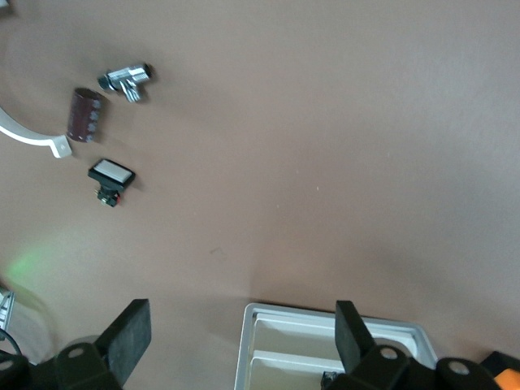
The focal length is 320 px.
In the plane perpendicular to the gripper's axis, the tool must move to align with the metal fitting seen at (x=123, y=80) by 149 millimetres to the left and 179 millimetres up.
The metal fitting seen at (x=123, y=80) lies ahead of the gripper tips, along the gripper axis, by 211 millimetres.
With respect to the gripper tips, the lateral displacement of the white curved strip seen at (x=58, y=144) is 256 millimetres to the left.
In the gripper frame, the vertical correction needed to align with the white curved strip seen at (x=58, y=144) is 111 millimetres up.
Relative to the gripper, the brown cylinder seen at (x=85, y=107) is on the left.
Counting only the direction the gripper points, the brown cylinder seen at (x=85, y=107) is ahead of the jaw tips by 223 millimetres.
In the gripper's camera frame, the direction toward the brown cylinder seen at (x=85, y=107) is up.
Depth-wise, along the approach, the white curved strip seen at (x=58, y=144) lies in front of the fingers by 253 millimetres.
